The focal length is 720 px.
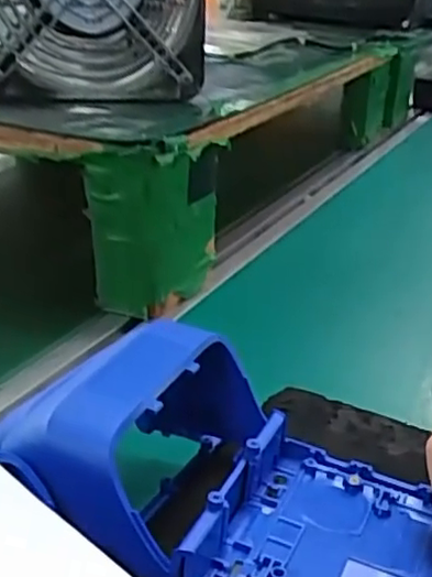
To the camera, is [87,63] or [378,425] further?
[87,63]

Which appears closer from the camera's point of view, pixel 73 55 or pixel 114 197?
pixel 114 197

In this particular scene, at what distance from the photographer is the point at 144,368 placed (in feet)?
0.746

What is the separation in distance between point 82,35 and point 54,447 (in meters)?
0.363

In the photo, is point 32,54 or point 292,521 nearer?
point 292,521

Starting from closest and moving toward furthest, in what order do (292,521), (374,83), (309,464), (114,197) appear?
(292,521) → (309,464) → (114,197) → (374,83)

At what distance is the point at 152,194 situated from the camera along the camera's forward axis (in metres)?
0.425

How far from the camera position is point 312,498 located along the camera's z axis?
0.242 m

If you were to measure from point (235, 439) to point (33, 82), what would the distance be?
0.321 m

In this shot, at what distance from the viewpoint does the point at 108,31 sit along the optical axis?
1.646 ft

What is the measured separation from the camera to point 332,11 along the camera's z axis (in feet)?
4.188

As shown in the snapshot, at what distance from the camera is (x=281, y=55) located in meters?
0.787

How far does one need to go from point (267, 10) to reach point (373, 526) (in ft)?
3.739

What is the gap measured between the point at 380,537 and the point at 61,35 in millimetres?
393

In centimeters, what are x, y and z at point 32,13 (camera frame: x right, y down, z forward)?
(-11.1, -16.5, 48.6)

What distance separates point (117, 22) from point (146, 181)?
0.137 metres

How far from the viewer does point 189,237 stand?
467 mm

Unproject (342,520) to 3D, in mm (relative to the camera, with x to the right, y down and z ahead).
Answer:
(42, 78, 232)

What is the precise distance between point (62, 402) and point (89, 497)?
30mm

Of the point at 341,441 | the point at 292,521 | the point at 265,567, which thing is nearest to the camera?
the point at 265,567

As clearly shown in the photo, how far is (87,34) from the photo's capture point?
500mm

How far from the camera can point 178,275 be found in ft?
1.530

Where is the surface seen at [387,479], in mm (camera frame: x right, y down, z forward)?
(62, 68, 249)
